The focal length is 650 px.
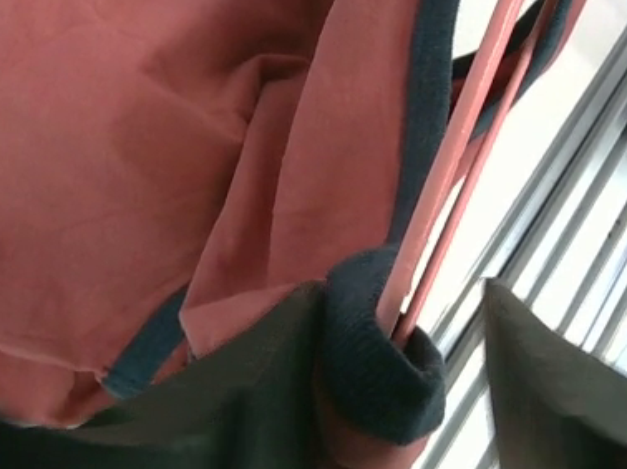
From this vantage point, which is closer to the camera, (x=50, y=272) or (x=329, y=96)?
(x=329, y=96)

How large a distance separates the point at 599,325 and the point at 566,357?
1.140ft

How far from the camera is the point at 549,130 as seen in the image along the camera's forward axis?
41.6 centimetres

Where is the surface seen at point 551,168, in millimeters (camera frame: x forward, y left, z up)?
(413, -158, 44)

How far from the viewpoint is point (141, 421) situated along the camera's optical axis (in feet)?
0.249

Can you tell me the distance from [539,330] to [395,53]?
0.221 ft

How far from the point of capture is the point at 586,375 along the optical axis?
0.087m

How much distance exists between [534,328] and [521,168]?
1.046 ft

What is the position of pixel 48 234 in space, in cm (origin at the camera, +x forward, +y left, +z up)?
(26.0, 10.0, 0.0)

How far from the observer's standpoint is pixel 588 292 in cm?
40.7

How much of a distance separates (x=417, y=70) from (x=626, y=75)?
37.4 centimetres

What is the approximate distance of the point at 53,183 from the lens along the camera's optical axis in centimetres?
25.1

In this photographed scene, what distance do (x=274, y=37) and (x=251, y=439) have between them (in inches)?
9.63

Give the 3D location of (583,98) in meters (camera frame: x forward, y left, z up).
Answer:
(0.427, -0.187, 0.094)

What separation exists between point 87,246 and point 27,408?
0.255 ft

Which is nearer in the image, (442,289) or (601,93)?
(442,289)

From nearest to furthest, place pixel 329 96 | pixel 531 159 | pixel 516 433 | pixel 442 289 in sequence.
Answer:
pixel 516 433
pixel 329 96
pixel 442 289
pixel 531 159

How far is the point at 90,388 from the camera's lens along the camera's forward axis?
286 mm

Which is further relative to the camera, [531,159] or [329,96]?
[531,159]

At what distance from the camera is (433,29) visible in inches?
5.24

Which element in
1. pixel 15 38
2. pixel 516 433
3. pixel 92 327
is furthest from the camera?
pixel 92 327

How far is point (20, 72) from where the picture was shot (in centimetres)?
24.3

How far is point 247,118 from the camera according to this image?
274 millimetres
